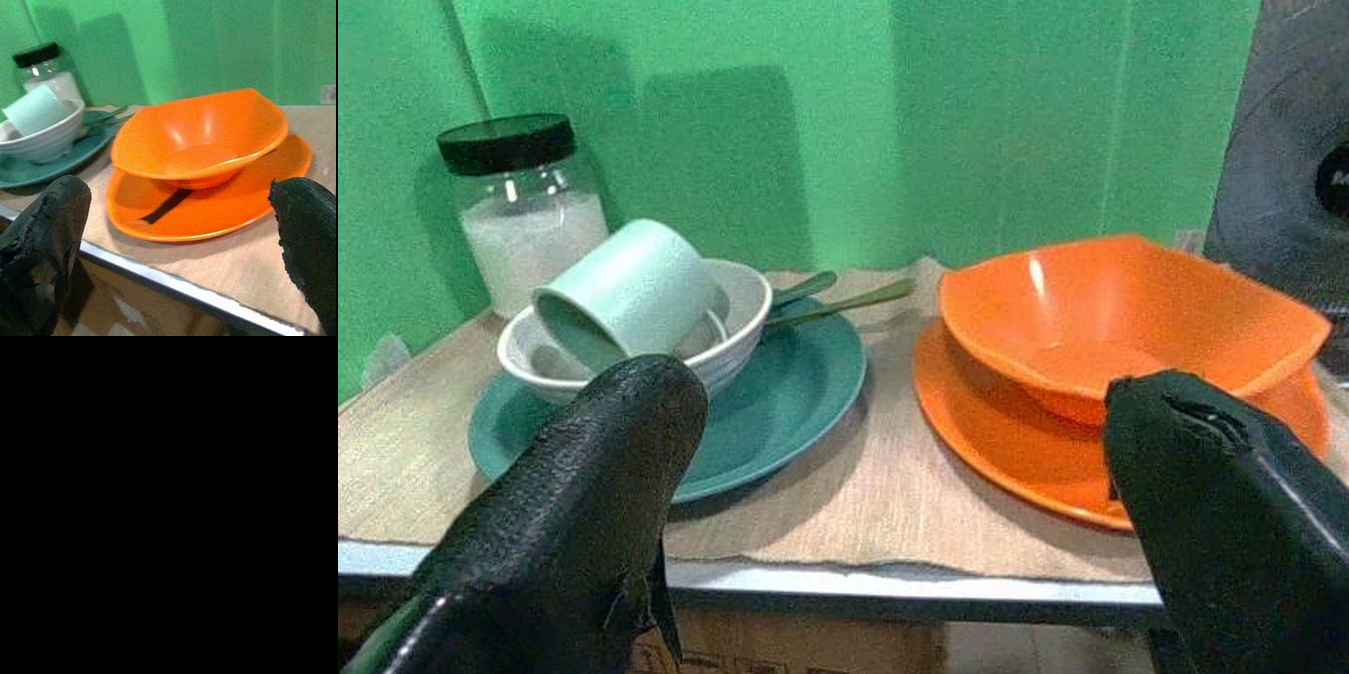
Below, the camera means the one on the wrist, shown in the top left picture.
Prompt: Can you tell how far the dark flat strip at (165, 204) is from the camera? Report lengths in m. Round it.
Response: 0.29 meters

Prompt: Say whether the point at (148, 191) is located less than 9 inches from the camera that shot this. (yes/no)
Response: No

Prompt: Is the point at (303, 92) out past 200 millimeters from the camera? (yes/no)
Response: Yes

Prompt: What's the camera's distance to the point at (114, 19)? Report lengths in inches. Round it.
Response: 20 inches

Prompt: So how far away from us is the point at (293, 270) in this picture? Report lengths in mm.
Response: 87 millimeters

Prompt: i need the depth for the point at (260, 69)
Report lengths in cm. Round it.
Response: 42 centimeters

